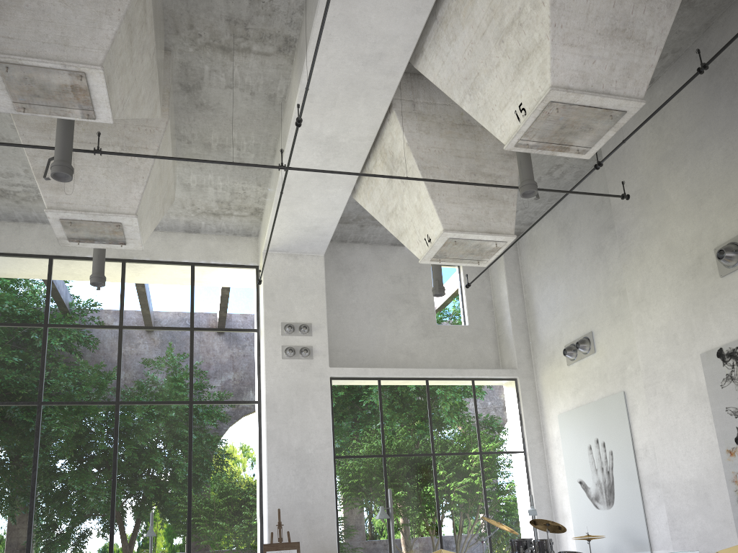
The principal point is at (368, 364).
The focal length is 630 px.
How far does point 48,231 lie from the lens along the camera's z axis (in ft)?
45.7

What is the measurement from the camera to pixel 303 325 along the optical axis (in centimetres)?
1387

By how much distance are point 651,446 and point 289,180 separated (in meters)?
8.06

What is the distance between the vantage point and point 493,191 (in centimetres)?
987

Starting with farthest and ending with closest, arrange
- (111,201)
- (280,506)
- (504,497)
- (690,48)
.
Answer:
1. (504,497)
2. (280,506)
3. (690,48)
4. (111,201)

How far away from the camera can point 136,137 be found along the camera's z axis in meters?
8.81

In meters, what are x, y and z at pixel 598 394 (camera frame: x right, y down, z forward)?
(4.63, 0.61, 12.76)

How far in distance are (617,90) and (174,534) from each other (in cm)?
5465

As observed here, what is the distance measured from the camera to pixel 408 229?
10493 mm

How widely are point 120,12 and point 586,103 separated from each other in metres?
4.84

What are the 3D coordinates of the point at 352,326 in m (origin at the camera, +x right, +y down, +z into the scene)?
(-0.41, -0.91, 15.16)

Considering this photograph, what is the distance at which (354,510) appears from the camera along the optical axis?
3273 cm

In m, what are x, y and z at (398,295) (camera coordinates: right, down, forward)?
(0.74, -1.71, 15.70)

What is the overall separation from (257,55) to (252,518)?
1957 cm

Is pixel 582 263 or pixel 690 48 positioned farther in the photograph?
pixel 582 263

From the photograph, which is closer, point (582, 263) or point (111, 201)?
point (111, 201)

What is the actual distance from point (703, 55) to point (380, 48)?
5058 mm

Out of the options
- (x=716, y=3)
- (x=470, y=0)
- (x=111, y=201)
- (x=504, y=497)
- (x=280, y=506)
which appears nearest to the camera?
(x=470, y=0)

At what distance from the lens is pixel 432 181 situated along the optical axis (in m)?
9.32

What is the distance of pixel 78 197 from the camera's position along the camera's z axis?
8.37m

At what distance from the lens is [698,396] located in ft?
31.6

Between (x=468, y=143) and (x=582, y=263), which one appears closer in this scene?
(x=468, y=143)

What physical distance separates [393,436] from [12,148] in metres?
21.8
